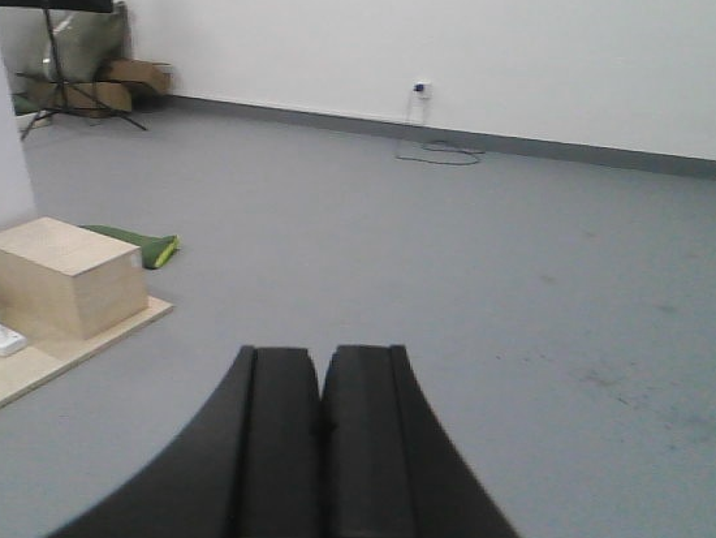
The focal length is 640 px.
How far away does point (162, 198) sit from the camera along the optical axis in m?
2.94

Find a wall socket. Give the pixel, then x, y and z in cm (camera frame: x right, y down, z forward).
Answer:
(421,89), at (34.4, -97.7, 345.2)

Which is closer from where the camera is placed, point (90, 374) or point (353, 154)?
point (90, 374)

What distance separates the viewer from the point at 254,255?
7.685 ft

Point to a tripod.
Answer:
(55, 67)

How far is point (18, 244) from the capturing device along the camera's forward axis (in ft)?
6.31

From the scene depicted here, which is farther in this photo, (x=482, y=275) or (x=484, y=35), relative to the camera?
(x=484, y=35)

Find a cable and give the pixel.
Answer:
(438, 153)

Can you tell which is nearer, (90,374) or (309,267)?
(90,374)

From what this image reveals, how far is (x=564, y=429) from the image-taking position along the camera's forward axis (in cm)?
148.1

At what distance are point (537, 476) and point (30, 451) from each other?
3.581ft

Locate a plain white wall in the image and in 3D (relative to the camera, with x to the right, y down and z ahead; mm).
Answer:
[444,34], at (447, -1210, 3274)

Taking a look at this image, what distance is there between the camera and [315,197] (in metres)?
2.88

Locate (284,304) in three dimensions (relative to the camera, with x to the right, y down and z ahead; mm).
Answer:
(-232, 111, 2024)

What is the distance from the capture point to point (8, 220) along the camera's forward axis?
205.3 cm

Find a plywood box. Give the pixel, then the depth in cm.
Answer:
[64,275], 173.8 cm

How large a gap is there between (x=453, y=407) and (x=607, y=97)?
2.03 m

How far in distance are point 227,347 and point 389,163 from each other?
1.73 m

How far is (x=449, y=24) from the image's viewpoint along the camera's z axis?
3.24 metres

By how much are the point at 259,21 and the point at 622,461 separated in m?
3.43

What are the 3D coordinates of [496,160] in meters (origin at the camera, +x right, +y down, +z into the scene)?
(0.696, -0.545, 3.240)

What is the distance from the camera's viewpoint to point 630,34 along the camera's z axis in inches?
111.41
